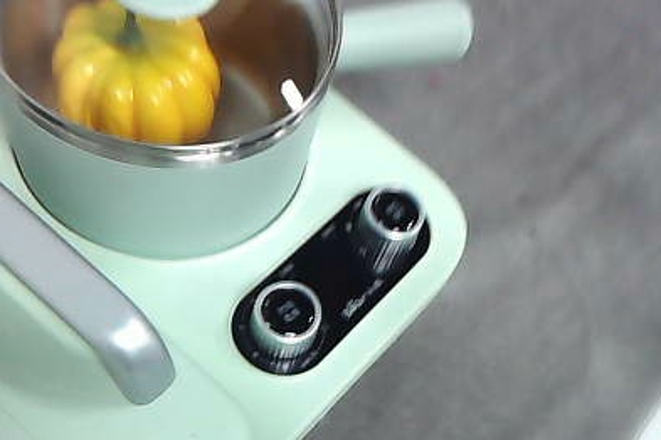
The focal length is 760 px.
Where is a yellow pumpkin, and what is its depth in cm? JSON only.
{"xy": [137, 78], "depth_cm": 36.0}
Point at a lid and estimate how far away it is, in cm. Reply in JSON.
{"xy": [174, 37], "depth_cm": 36.9}
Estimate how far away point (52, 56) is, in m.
0.346
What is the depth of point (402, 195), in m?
0.406
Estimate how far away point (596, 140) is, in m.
0.550
